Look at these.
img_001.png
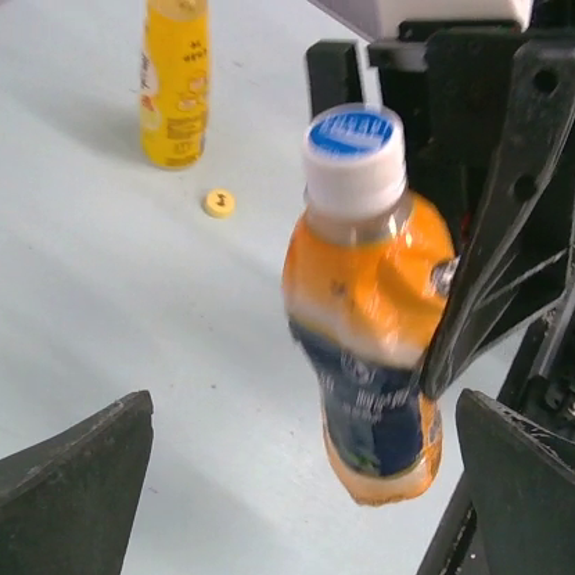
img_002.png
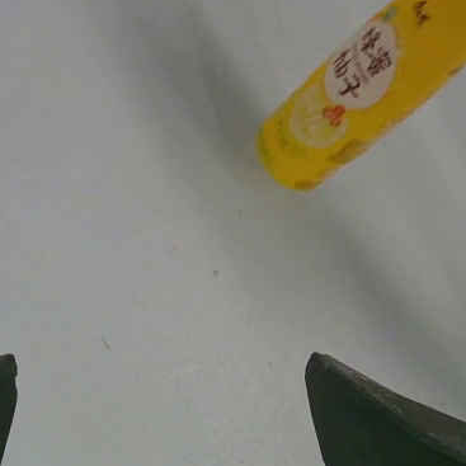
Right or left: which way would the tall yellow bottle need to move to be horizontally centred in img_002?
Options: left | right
left
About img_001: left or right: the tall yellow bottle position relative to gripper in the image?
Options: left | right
left
